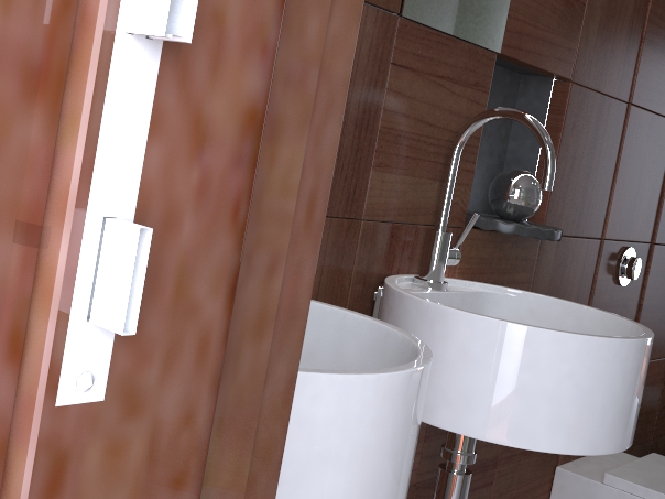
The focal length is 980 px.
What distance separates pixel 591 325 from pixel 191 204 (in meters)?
1.46

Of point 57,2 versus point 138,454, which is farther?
point 138,454

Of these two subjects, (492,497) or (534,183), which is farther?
(492,497)

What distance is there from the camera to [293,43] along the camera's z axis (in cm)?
32

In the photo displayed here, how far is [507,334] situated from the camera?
52.1 inches

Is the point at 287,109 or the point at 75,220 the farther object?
the point at 287,109

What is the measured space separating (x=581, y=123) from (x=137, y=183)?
192cm

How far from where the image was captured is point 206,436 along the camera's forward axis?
0.28 m

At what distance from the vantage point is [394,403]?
0.90m

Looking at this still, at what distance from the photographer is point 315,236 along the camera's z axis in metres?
0.36

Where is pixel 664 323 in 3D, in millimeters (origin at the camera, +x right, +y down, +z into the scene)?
(908, 201, 2690)

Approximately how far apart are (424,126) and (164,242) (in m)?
1.37

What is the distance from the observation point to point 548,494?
7.61 ft

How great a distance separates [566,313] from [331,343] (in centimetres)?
63

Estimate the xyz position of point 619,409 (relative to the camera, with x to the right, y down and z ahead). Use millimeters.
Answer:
(401, 223, 1379)

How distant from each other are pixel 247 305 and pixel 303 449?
0.54 metres

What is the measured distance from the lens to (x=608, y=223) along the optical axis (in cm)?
226

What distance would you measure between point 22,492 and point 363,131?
4.14 ft

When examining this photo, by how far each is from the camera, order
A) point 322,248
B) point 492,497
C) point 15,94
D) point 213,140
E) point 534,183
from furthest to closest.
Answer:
point 492,497 > point 534,183 > point 322,248 > point 213,140 > point 15,94

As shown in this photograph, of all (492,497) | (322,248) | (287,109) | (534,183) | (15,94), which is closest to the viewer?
(15,94)

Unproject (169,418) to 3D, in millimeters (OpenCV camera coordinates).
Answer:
(-45, 46, 270)

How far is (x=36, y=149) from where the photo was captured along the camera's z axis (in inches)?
9.1

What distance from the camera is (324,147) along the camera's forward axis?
0.35 metres
